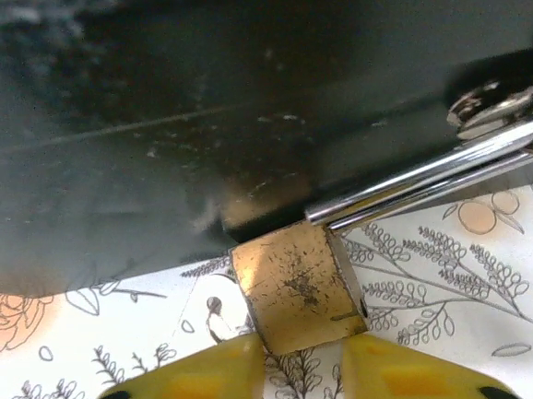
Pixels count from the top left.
wrist camera vertical offset from the gripper axis to the brass padlock at pixel (296, 287)
[inches]
=> Go 0.8 inches up.
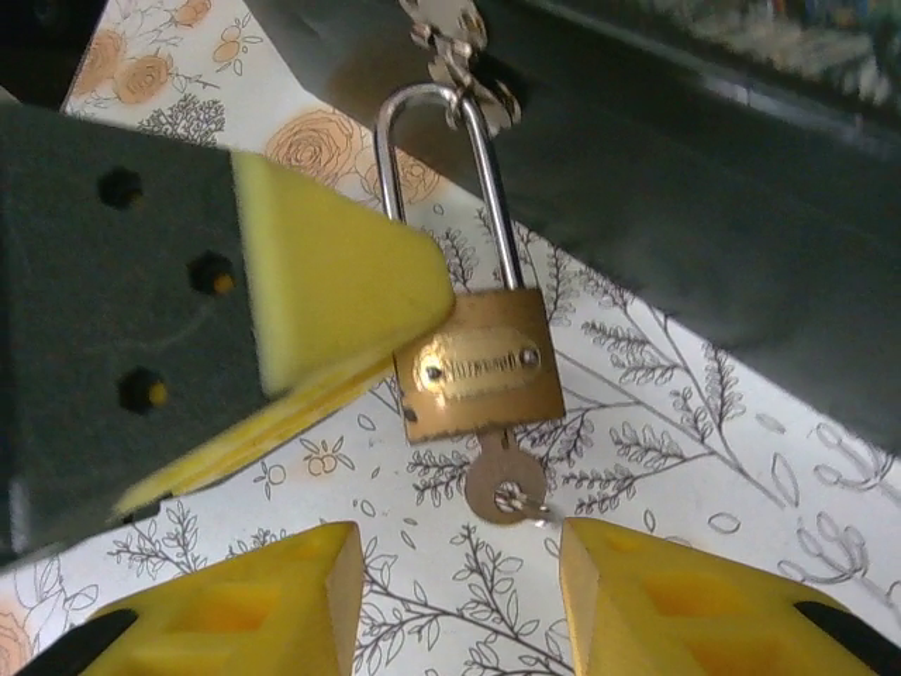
wrist camera vertical offset from the gripper axis to the small brass padlock at pixel (479, 366)
[inches]
=> Go 1.0 inches up.
